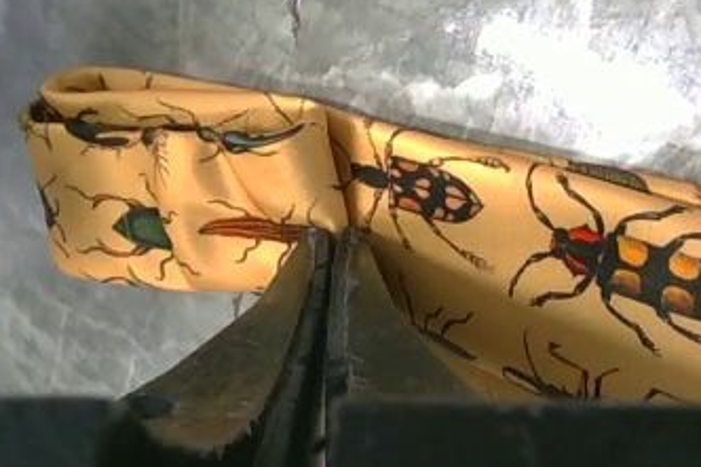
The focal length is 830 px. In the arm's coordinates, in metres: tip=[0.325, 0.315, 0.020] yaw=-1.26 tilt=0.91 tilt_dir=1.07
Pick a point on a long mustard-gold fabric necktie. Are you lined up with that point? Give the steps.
Long mustard-gold fabric necktie: pixel (562, 277)
Where the gripper would land, going straight down: (364, 242)
Gap right in the image ~ 0.046 m
Gap up in the image ~ 0.009 m (as if seen from straight overhead; perspective puts the point's pixel below the landing spot)
Image right, in the arm's axes = (cos(yaw), sin(yaw)) = (cos(-1.26), sin(-1.26)) = (0.306, -0.952)
Image up, in the arm's axes = (-sin(yaw), cos(yaw)) = (0.952, 0.306)
Move = gap right * image right + gap up * image up = 0.046 * (0.306, -0.952) + 0.009 * (0.952, 0.306) = (0.023, -0.041) m
New position = tip + move = (0.325, 0.315) + (0.023, -0.041) = (0.348, 0.274) m
Length of the move = sqrt(0.023**2 + (-0.041)**2) = 0.047 m
Lined up (within 0.02 m)? 0.047 >= 0.02, so no
